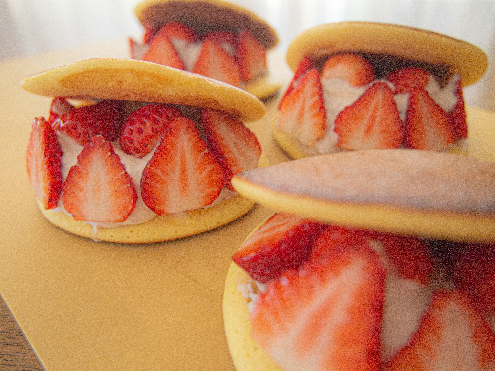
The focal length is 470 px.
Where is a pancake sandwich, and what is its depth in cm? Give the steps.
Pixel: (139, 151)
Edges: (28, 143), (264, 159)
Size in the image = √((264 - 28)² + (159 - 143)²) = 237 px
Real size ≈ 9.2 cm
Distance from the camera = focal length × real size / size in the image = 470 × 9.2 / 237 = 18.2 cm
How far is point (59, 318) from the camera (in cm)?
16.6
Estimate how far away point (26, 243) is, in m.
0.199
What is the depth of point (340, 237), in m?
0.135
